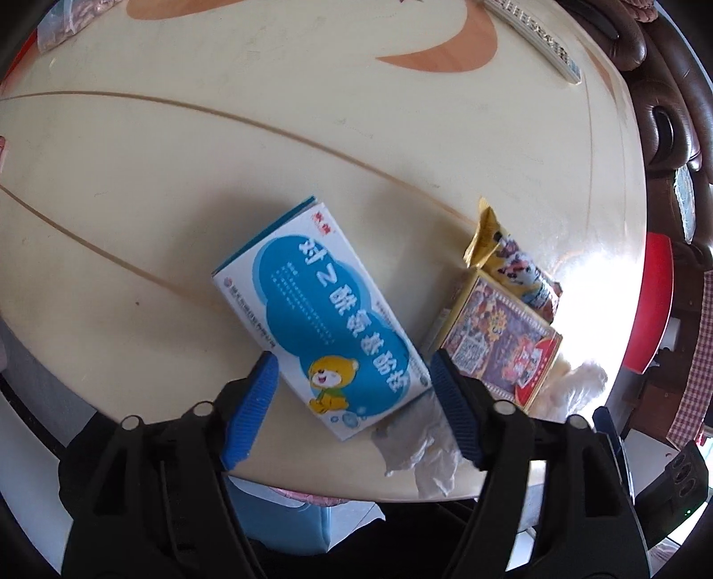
Prompt: distance the yellow snack wrapper at 498,249 and the crumpled tissue at 419,440
Response: 112 millimetres.

Prompt: Please tell me the depth of the crumpled tissue at 419,440 as seen from the camera.
Response: 128 millimetres.

Prompt: Find the distance between the yellow snack wrapper at 498,249 and the camera.
Response: 134 millimetres.

Prompt: The spot at 442,130 — depth?
Response: 148 millimetres.

